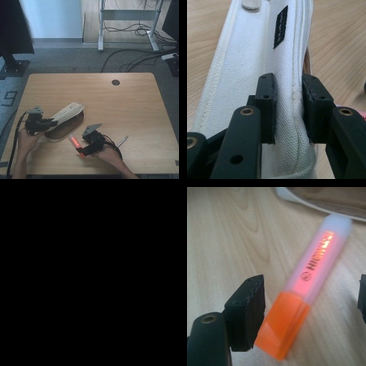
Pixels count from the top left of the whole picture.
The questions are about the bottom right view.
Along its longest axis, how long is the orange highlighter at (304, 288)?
around 121 mm
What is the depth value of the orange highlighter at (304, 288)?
The depth is 114 mm.
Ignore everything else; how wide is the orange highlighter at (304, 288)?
23 mm, roughly.
